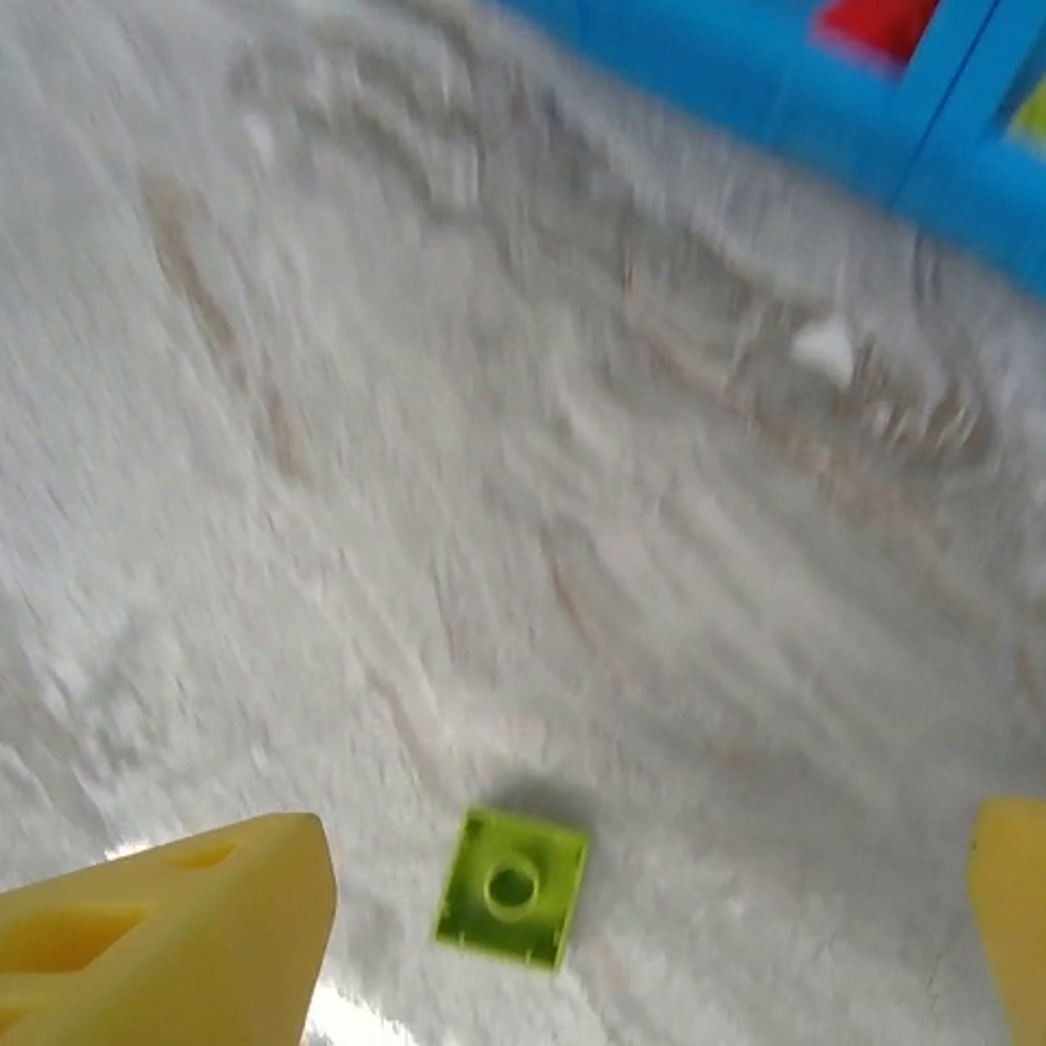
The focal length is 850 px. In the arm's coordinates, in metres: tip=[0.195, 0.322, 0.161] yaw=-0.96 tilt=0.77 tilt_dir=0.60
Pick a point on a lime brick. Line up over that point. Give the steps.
Lime brick: pixel (511, 885)
Spot straight below the gripper: (646, 825)
Gap right in the picture ≈ -0.033 m
Gap up in the picture ≈ -0.014 m
Picture right, in the arm's axes = (cos(yaw), sin(yaw)) = (cos(-0.96), sin(-0.96)) = (0.574, -0.819)
Picture up, in the arm's axes = (-sin(yaw), cos(yaw)) = (0.819, 0.574)
Move = gap right · picture right + gap up · picture up = -0.033 · (0.574, -0.819) + (-0.014) · (0.819, 0.574) = (-0.030, 0.019) m
Target = tip + move = (0.195, 0.322) + (-0.030, 0.019) = (0.165, 0.341) m
Length of the move = √((-0.030)² + 0.019²) = 0.036 m
Lined up to begin with (within 0.02 m)? 0.036 ≥ 0.02, so no
